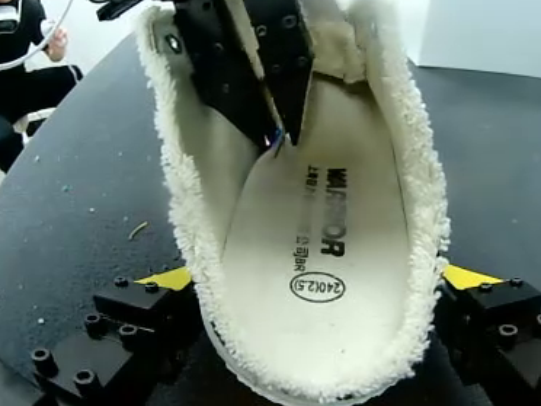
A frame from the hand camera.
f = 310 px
what is distance of pixel (x=377, y=312) to the camera
[mm]
Answer: 83
what is distance of the white fleece-lined shoe at (x=415, y=178) to the camera
[mm]
Answer: 81
what is distance of pixel (x=261, y=357) to the camera
[mm]
Answer: 70
what is distance of pixel (x=173, y=178) to the camera
[mm]
Answer: 91
what is distance of pixel (x=338, y=144) to the camera
[mm]
Answer: 135
what is distance of pixel (x=378, y=191) to the camera
[mm]
Answer: 120
Tell me if pixel (x=258, y=133) is beyond 70 mm from the camera.
Answer: Yes.
